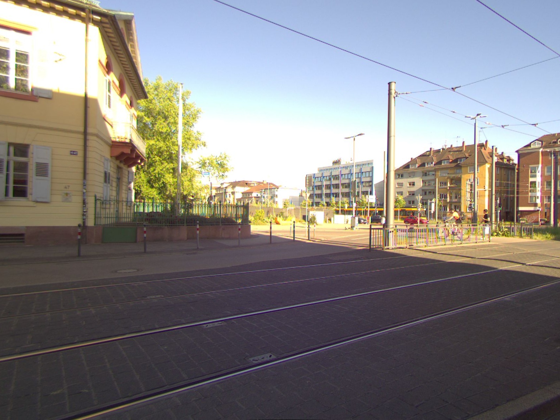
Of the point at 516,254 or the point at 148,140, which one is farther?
the point at 148,140

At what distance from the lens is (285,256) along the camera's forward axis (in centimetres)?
1015

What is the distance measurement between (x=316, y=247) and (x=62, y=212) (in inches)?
393

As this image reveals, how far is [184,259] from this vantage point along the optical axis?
33.3ft

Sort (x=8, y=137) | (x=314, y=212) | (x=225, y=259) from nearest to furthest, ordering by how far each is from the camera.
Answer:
(x=225, y=259) < (x=8, y=137) < (x=314, y=212)

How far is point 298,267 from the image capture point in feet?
27.6

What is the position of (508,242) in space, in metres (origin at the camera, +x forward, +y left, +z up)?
(16.39, -11.06, -1.51)

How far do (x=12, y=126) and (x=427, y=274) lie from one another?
14.7 m

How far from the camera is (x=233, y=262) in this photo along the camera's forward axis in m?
8.98

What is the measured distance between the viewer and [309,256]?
1034 centimetres

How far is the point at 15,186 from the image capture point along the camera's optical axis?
16.1 m

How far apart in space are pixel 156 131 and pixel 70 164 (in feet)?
128

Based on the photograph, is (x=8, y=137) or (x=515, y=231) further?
(x=515, y=231)

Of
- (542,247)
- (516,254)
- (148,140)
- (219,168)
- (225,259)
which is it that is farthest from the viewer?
(219,168)

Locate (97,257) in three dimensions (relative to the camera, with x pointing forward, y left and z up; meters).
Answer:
(10.77, 5.62, -1.40)

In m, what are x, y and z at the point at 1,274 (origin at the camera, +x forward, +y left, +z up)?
(7.59, 6.01, -1.35)

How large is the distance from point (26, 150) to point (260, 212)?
32529 millimetres

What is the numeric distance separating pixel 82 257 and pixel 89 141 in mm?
5621

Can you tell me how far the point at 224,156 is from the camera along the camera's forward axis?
61062 mm

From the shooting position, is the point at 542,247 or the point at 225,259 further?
the point at 542,247

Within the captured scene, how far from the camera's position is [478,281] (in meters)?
6.90

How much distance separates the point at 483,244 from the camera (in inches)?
589

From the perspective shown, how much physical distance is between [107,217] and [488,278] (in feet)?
52.1
